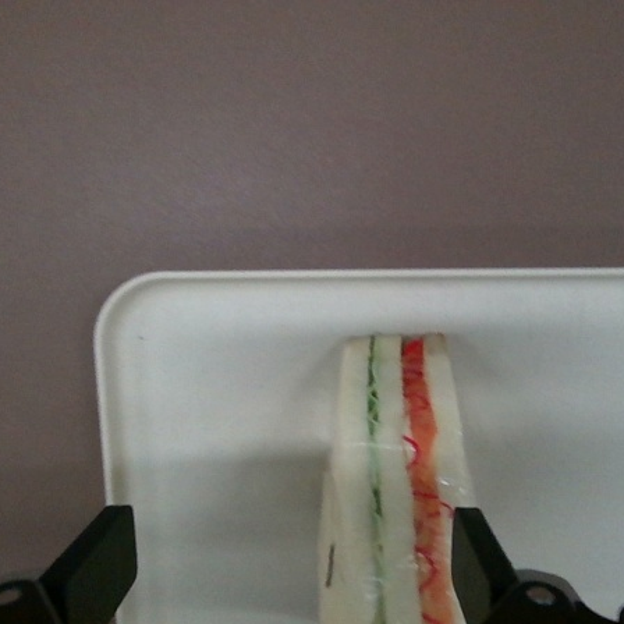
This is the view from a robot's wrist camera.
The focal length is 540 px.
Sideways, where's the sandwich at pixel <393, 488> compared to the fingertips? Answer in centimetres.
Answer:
Around 3.2 cm right.
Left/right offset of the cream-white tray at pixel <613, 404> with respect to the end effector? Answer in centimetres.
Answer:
15.0 cm right, approximately.
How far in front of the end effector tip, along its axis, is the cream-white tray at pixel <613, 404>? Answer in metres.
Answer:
It's 0.105 m.
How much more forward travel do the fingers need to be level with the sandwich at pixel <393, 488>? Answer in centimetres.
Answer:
3.2 cm or so.
